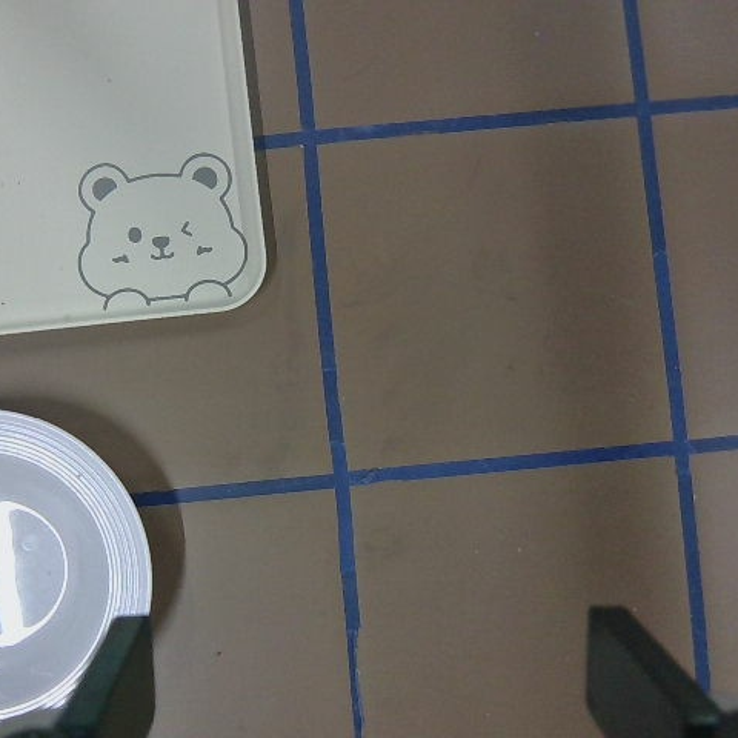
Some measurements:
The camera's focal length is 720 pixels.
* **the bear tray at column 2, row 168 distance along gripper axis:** 35.0 cm
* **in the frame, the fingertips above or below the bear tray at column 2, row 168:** below
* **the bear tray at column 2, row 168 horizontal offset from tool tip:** left by 22.6 cm
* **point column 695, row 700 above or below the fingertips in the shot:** below
